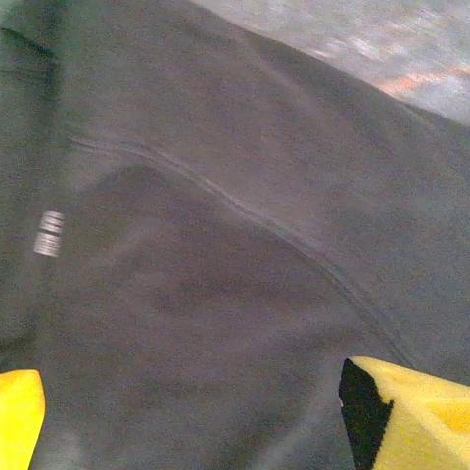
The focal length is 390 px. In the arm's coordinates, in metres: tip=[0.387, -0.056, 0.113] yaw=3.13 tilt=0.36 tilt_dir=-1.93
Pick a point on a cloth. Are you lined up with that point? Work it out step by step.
Cloth: pixel (219, 274)
Spot straight below the gripper: (165, 282)
Gap right in the image: about 0.027 m
Gap up in the image: about 0.003 m
Image right, in the arm's axes = (cos(yaw), sin(yaw)) = (cos(3.13), sin(3.13)) = (-1.000, 0.012)
Image up, in the arm's axes = (-sin(yaw), cos(yaw)) = (-0.012, -1.000)
Move = gap right * image right + gap up * image up = 0.027 * (-1.000, 0.012) + 0.003 * (-0.012, -1.000) = (-0.027, -0.003) m
Target = tip + move = (0.387, -0.056) + (-0.027, -0.003) = (0.360, -0.059) m
Length of the move = sqrt((-0.027)^2 + (-0.003)^2) = 0.027 m
Lined up (within 0.02 m)? 0.027 >= 0.02, so no
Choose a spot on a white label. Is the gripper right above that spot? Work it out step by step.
White label: pixel (49, 233)
Spot straight below the gripper: (165, 282)
Gap right in the image: about -0.056 m
Gap up in the image: about 0.026 m
Image right, in the arm's axes = (cos(yaw), sin(yaw)) = (cos(3.13), sin(3.13)) = (-1.000, 0.012)
Image up, in the arm's axes = (-sin(yaw), cos(yaw)) = (-0.012, -1.000)
Move = gap right * image right + gap up * image up = -0.056 * (-1.000, 0.012) + 0.026 * (-0.012, -1.000) = (0.056, -0.027) m
Target = tip + move = (0.387, -0.056) + (0.056, -0.027) = (0.443, -0.083) m
Length of the move = sqrt(0.056^2 + (-0.027)^2) = 0.062 m
Lined up (within 0.02 m)? 0.062 >= 0.02, so no
